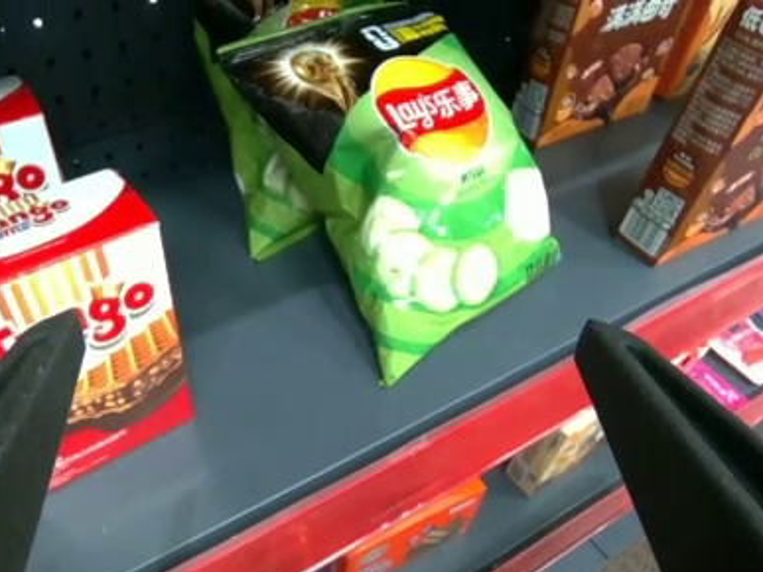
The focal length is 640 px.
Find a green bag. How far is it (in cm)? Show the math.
Pixel: (403, 148)
Opposite edges: (320, 209), (507, 112)
Span in pixels = sqrt((507 - 320)**2 + (209 - 112)**2) = 211 px
Real span ~ 12.3 cm
Depth = focal length * real span / span in pixels = 640 * 12.3 / 211 = 37.3 cm
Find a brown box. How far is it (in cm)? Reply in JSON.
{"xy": [600, 38], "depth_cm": 48.3}
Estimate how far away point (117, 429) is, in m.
0.329
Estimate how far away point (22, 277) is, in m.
0.244
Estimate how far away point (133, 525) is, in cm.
32.5
